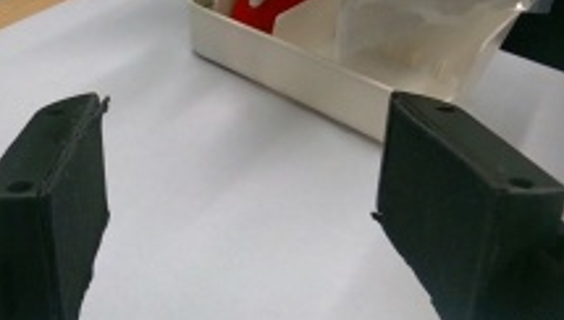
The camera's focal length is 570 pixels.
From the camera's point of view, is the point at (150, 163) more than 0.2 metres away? yes
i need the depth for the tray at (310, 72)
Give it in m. I'd estimate 0.419 metres.
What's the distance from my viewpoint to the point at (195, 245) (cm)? Maybe 32.7 centimetres.
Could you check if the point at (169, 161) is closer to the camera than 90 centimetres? yes
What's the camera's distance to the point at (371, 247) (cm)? About 35.3 centimetres.
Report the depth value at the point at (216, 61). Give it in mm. Its depth is about 470 millimetres.
